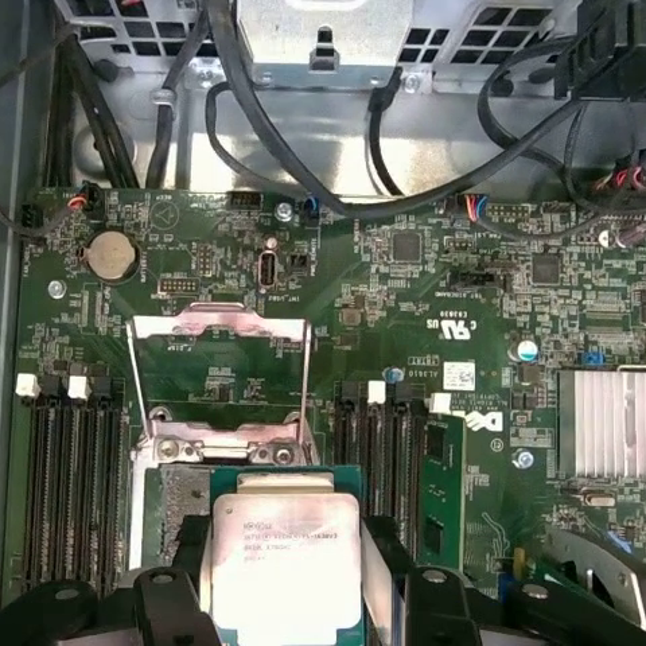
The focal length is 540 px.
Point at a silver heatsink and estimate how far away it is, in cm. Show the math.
Position in the image: (622, 417)
Edge pixels: (623, 372), (623, 477)
Apparent size = 477 - 372 = 105 px
Real size: about 4.0 cm
Depth = focal length * real size / apparent size = 540 * 4.0 / 105 = 20.6 cm
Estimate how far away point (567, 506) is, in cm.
21.4
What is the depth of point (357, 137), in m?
0.240
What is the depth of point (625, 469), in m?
0.204
